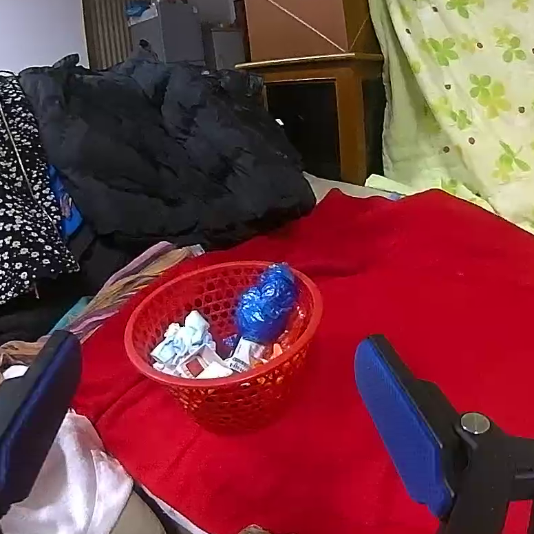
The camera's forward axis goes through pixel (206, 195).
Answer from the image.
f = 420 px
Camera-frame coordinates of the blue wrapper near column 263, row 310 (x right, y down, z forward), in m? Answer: (0.059, 0.111, 0.507)
